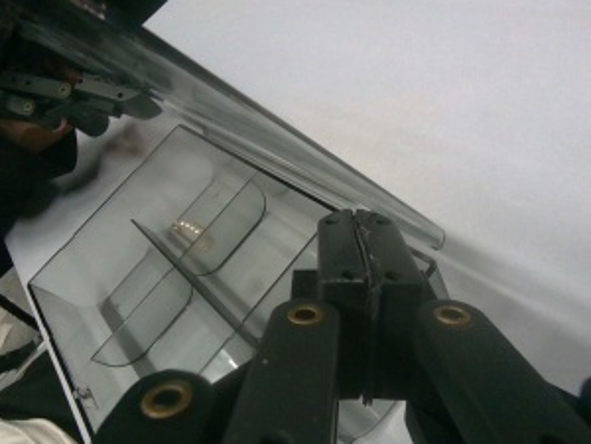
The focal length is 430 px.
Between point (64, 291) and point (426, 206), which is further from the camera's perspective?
point (64, 291)

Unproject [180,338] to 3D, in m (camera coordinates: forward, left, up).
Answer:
(0.222, 0.059, -0.060)

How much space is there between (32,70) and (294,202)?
17.3 cm

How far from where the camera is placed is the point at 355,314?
78 millimetres

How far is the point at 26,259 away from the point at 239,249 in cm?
20.9

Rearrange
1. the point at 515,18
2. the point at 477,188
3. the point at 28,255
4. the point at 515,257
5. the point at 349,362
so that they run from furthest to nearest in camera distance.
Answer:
1. the point at 28,255
2. the point at 515,18
3. the point at 477,188
4. the point at 515,257
5. the point at 349,362

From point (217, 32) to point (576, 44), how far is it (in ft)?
1.003

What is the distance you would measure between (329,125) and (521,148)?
0.359 ft

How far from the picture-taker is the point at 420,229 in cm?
18.5

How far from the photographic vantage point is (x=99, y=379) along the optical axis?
0.663ft

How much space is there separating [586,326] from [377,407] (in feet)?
0.255

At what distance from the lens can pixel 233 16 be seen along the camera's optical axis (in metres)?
0.408

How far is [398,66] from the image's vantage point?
0.850ft

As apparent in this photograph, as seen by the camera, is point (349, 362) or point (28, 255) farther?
point (28, 255)

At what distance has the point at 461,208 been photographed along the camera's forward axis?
0.612ft

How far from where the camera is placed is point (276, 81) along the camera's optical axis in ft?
1.026

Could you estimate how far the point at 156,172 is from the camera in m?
0.254

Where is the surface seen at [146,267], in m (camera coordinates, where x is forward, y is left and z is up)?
(0.267, 0.091, -0.028)

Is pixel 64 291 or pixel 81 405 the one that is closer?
pixel 81 405

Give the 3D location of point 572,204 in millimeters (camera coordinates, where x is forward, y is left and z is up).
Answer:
(164, -109, 7)

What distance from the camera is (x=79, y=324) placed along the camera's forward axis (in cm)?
23.9

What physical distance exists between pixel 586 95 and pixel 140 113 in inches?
8.54

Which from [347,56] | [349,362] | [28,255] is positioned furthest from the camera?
[28,255]
